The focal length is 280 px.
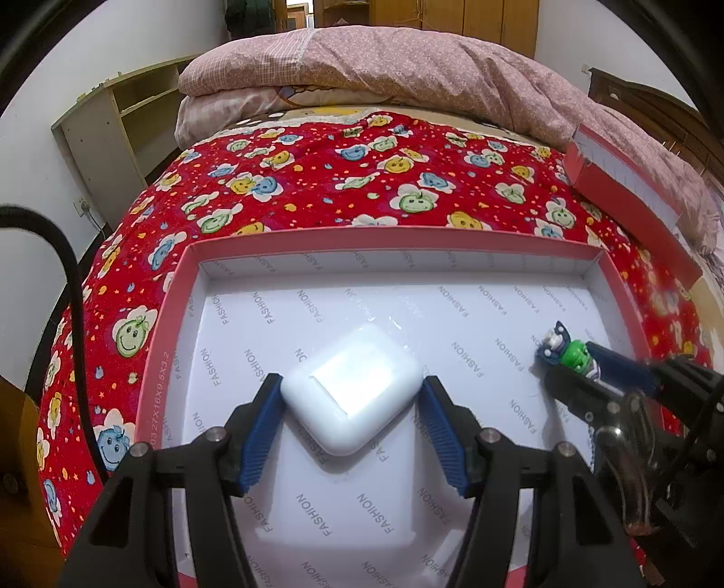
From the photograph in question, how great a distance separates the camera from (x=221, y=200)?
0.22 meters

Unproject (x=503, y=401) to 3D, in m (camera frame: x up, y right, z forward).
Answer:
(-0.047, 0.077, 0.119)

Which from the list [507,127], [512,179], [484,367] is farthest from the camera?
[507,127]

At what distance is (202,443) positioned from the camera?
0.226 ft

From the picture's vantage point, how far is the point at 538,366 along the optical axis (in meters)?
0.13

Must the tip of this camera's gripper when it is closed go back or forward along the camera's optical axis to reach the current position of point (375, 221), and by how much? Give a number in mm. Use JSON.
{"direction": "forward", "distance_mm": 57}

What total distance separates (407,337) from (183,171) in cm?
34.7

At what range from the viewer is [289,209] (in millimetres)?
198

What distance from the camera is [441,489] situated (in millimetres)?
101

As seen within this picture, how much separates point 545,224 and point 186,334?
280mm

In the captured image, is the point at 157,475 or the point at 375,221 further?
the point at 375,221

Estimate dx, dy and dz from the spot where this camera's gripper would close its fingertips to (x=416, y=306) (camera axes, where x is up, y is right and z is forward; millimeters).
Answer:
(36, 36, 16)

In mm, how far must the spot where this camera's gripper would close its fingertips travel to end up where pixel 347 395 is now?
30

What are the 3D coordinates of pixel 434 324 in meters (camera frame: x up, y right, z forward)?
(-0.008, 0.044, 0.141)

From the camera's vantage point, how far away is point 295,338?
0.451ft

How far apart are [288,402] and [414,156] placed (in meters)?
0.28

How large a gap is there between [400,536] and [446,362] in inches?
3.46

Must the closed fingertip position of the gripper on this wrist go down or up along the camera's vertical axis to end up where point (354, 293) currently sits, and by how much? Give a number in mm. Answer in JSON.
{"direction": "up", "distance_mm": 43}

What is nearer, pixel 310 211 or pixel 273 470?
pixel 273 470

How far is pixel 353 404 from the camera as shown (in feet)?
0.32

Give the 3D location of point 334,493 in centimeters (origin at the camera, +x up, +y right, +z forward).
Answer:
(-8.0, -0.7, 10.1)

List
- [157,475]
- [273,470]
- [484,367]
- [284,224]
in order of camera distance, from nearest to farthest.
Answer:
[157,475] < [273,470] < [484,367] < [284,224]

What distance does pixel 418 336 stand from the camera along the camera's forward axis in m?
0.14

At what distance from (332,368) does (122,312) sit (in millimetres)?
157

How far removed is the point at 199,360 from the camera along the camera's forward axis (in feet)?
0.43

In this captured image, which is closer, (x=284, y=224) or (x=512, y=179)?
(x=284, y=224)

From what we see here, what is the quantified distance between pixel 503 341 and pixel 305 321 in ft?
0.36
